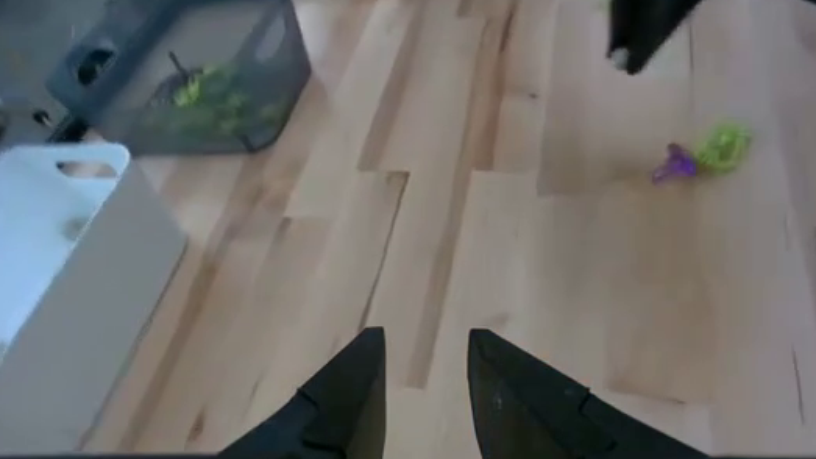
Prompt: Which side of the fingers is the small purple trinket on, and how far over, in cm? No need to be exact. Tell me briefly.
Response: For the small purple trinket: 17 centimetres right.

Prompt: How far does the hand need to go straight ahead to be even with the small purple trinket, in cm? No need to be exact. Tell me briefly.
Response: 20 centimetres more.

